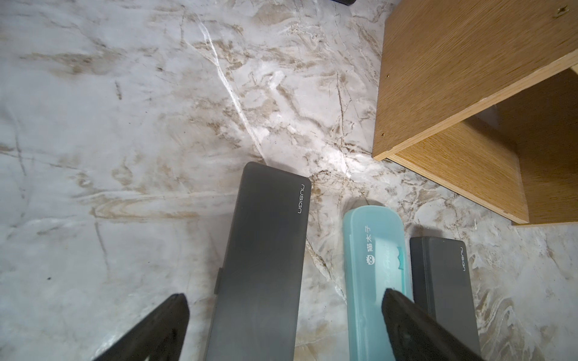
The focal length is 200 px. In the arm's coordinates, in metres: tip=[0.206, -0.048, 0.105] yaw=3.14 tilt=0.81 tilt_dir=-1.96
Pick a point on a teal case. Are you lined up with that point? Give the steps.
Teal case: at (374, 239)
Where the gripper would land if lowered vertically: (251, 279)
Offset right in the image ≈ 0.126 m
Offset up in the image ≈ 0.029 m
Image right, in the arm's axes = (cos(yaw), sin(yaw)) = (cos(3.14), sin(3.14)) = (-1.000, 0.002)
Image up, in the arm's axes = (-sin(yaw), cos(yaw)) = (-0.002, -1.000)
Move = offset right * image right + offset up * image up = 0.126 * (-1.000, 0.002) + 0.029 * (-0.002, -1.000) = (-0.126, -0.029) m
Target = tip + move = (0.206, -0.048) + (-0.126, -0.029) = (0.080, -0.077) m
Length of the move = sqrt((-0.126)^2 + (-0.029)^2) = 0.129 m
Lined up (within 0.02 m)? 0.129 >= 0.02, so no
